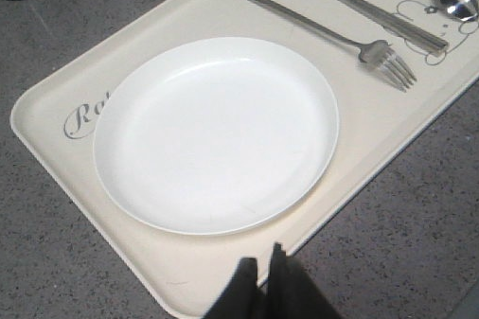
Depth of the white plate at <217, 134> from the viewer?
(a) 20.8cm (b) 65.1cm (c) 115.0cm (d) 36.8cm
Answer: (d) 36.8cm
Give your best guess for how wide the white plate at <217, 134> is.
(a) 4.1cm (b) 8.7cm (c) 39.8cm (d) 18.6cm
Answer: (d) 18.6cm
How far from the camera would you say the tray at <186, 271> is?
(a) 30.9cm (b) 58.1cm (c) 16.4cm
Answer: (a) 30.9cm
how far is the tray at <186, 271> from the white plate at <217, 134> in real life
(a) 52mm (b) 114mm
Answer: (b) 114mm
